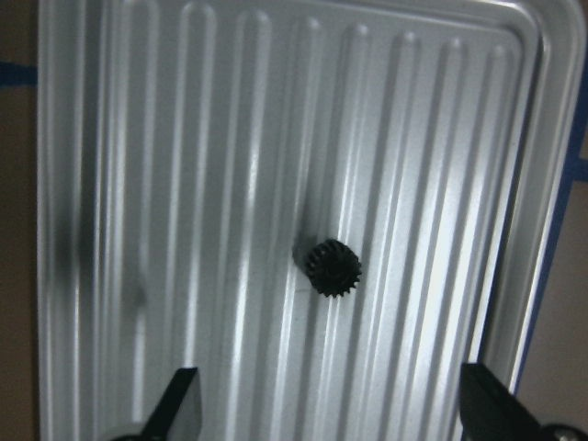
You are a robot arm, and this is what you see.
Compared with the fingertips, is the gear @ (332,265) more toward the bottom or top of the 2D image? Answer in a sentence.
The gear @ (332,265) is nearer the top of the 2D image than the fingertips.
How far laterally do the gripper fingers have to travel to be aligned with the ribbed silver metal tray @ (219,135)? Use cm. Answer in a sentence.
The lateral offset of the ribbed silver metal tray @ (219,135) from the gripper fingertips is 4.1 cm to the left.
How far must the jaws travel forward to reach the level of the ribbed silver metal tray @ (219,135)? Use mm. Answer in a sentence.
The approach depth from the fingertips to the ribbed silver metal tray @ (219,135) is about 15 mm.
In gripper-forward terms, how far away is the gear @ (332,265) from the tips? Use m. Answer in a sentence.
The axial distance from the jaws to the gear @ (332,265) is 0.014 m.
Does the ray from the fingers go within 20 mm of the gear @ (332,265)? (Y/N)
N
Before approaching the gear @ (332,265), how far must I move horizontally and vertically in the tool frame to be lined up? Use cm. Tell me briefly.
Move 0.3 cm to the right and 3.8 cm up.
